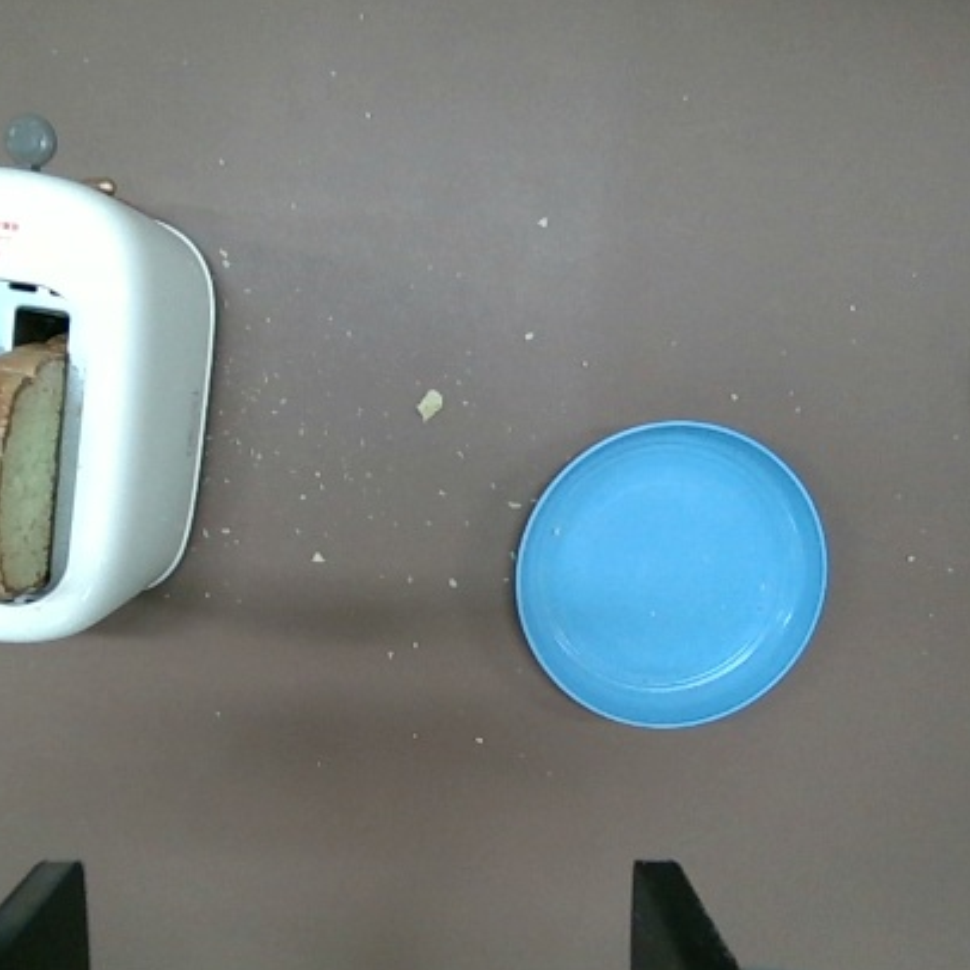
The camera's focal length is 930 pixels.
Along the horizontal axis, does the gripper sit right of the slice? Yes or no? yes
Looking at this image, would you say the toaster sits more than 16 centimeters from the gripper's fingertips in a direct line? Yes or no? yes
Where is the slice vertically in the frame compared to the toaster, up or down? down
